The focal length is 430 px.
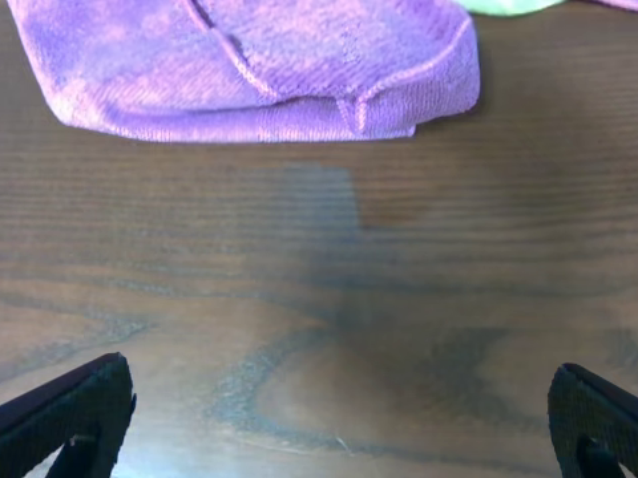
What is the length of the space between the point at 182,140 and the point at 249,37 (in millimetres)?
59

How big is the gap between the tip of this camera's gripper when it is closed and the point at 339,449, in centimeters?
9.6

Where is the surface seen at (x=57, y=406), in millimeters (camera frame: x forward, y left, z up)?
(73, 43, -28)

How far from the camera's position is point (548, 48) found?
0.757 feet

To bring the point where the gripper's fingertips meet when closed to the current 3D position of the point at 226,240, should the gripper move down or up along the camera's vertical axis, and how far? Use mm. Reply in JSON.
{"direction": "up", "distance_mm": 33}

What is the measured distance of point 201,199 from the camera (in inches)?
8.36

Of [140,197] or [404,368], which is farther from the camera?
[140,197]

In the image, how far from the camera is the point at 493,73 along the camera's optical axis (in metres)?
0.227

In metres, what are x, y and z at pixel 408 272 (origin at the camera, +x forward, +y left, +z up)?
(0.197, -0.041, -0.016)

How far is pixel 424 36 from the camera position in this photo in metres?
0.206

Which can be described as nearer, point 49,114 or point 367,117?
point 367,117

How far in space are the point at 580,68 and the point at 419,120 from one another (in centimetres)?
11.4

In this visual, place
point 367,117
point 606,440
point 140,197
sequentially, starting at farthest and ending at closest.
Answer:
point 140,197
point 367,117
point 606,440

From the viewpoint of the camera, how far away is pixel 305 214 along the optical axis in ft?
0.681

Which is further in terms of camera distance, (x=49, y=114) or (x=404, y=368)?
(x=49, y=114)

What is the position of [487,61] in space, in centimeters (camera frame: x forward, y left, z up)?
(23.0, -9.2, 9.7)

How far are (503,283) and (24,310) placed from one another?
218 millimetres

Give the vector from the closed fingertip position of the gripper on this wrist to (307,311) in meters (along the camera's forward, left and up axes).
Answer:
(0.099, 0.009, 0.002)

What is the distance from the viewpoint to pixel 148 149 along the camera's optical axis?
222 millimetres

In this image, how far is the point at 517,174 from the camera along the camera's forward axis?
20.9 centimetres

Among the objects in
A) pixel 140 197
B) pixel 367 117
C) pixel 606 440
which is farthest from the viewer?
pixel 140 197

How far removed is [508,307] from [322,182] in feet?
0.342

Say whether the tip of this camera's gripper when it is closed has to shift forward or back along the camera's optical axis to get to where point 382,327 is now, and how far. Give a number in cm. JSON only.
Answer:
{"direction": "forward", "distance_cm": 9.5}

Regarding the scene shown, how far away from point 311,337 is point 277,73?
11.8 cm

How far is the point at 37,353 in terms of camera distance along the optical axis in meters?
0.194

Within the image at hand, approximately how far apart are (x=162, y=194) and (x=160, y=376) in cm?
8.5

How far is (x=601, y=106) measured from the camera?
0.218 metres
